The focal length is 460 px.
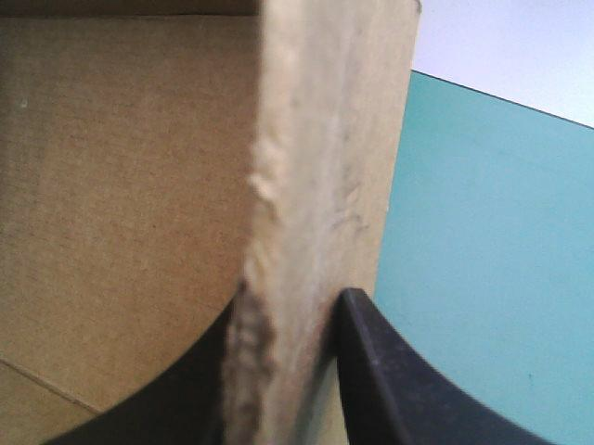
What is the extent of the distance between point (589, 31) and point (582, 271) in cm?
23.7

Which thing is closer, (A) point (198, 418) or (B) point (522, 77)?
(A) point (198, 418)

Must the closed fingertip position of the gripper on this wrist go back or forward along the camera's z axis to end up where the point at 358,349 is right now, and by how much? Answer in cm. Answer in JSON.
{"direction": "back", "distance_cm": 2.9}

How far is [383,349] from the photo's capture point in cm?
8.8

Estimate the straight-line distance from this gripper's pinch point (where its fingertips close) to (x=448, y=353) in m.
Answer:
0.24

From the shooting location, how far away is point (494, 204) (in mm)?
375

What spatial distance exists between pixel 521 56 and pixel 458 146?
0.362 ft

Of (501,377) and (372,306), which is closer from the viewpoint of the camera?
(372,306)

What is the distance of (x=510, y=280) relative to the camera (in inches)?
13.62

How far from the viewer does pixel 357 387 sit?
0.09 m

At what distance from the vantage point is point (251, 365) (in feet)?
0.27

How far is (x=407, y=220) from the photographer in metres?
0.38

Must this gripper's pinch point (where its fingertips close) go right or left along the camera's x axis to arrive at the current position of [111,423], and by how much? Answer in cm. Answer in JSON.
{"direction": "left", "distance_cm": 2.6}

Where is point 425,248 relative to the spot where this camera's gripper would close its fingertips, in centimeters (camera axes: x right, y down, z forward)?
(10.1, 0.6, 24.2)

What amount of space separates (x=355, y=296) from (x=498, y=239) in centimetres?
28.7

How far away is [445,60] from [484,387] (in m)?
0.29

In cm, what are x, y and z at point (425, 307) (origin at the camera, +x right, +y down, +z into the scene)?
(9.7, 8.0, 34.4)

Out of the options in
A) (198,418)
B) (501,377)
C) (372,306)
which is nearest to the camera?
(198,418)

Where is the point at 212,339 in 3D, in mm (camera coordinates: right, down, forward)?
(-17, 27, 91)

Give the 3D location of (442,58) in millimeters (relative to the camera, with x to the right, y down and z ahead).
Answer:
(139, -135, 437)

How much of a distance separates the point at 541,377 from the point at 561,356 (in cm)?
2.1

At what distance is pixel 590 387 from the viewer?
1.009 ft

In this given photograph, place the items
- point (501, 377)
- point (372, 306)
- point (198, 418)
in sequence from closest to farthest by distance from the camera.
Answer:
point (198, 418), point (372, 306), point (501, 377)

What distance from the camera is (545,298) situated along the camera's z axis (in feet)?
1.11

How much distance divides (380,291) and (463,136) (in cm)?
16.0

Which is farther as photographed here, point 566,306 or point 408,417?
point 566,306

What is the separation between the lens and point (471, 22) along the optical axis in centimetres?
45.1
